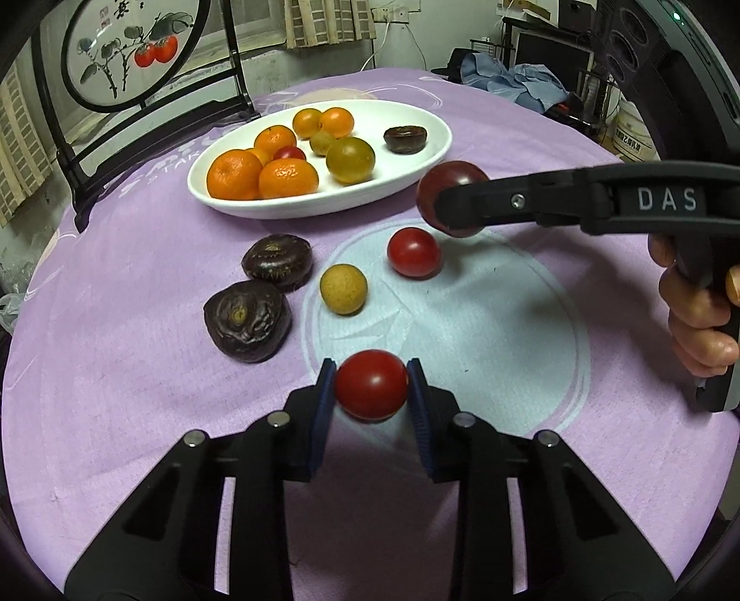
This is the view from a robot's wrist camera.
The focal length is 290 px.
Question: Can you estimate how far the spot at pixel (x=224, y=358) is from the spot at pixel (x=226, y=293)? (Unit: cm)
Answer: ~3.5 centimetres

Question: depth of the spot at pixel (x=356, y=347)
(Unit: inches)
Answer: Depth: 5.4 inches.

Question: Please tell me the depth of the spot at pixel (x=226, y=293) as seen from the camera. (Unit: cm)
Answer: The depth is 13.4 centimetres.

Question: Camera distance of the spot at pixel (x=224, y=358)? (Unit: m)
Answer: Roughly 0.135 metres.

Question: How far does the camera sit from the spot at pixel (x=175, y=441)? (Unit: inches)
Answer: Close to 4.1 inches.

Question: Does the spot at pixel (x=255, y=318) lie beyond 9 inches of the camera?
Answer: no

